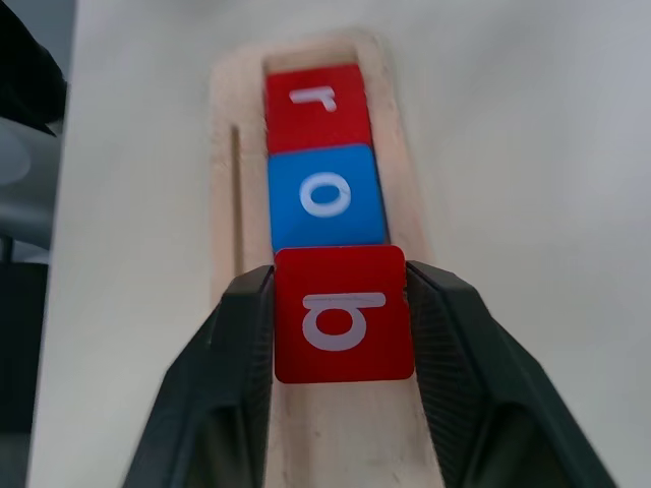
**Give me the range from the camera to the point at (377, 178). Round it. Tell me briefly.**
About 5 inches from the camera.

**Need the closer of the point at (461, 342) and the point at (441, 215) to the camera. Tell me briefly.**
Looks like the point at (461, 342).

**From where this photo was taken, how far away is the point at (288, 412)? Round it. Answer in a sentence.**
The point at (288, 412) sits about 4 inches away.

